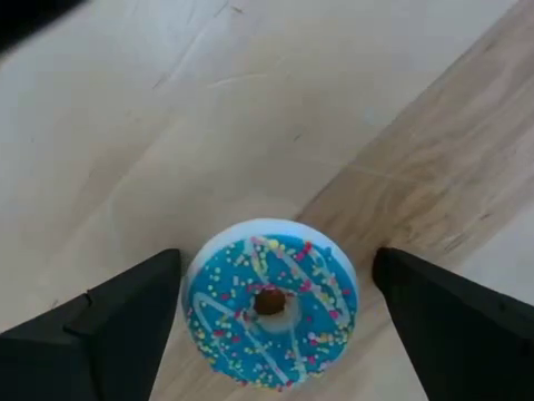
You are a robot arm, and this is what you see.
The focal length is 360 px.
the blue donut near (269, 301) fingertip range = 0.020 m.
